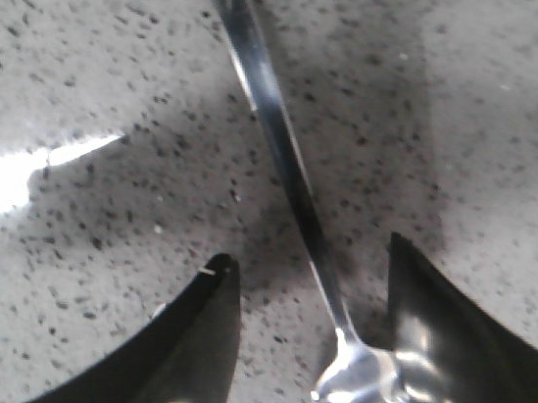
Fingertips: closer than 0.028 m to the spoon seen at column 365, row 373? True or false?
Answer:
False
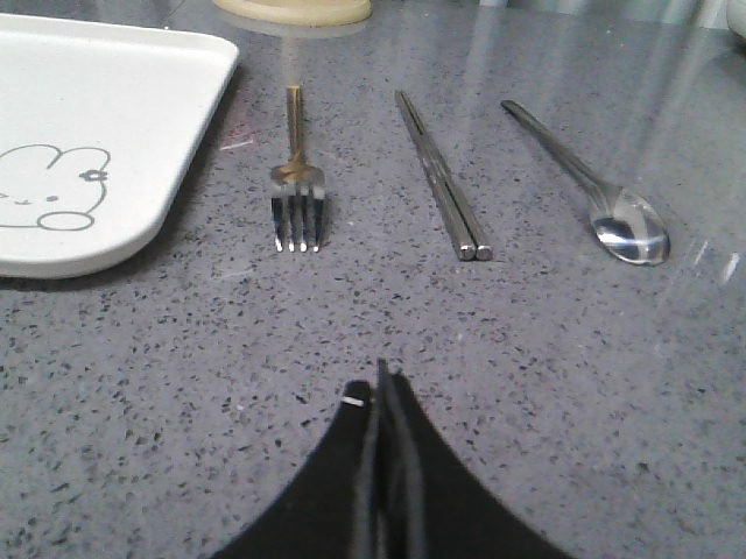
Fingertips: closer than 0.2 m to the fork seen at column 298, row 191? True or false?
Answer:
True
